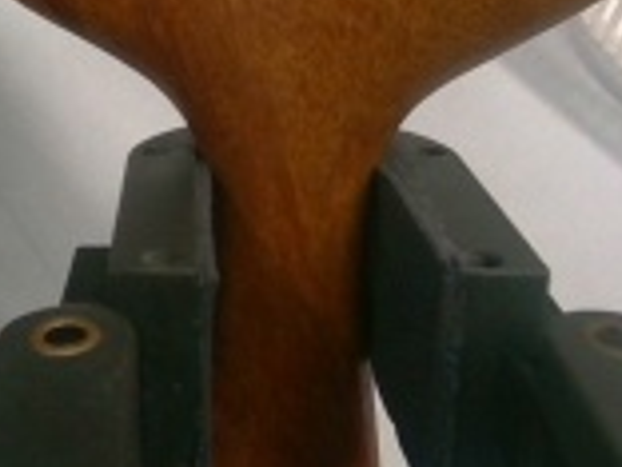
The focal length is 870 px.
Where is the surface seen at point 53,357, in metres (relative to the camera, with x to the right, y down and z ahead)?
(-0.020, 0.010, 0.067)

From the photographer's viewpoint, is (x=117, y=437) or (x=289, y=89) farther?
(x=289, y=89)

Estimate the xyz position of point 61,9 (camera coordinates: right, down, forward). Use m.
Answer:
(-0.025, -0.022, 0.082)

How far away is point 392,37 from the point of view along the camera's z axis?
0.085 meters

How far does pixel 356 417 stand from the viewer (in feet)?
0.301

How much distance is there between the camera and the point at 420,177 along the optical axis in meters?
0.091

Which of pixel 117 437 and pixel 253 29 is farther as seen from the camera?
pixel 253 29

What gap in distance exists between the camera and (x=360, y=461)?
9.2 centimetres

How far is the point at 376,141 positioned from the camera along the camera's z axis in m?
0.090

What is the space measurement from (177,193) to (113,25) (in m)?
0.018

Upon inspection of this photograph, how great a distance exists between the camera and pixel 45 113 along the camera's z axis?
0.240m

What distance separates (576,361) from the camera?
72 mm

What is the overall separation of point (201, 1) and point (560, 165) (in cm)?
19.7

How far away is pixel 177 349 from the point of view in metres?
0.075

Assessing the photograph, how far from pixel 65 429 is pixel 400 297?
0.120 ft

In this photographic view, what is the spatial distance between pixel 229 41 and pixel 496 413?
42mm

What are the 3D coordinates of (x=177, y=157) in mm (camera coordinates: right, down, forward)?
(-15, -8, 95)

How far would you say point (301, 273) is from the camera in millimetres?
89

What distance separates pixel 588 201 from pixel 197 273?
201mm
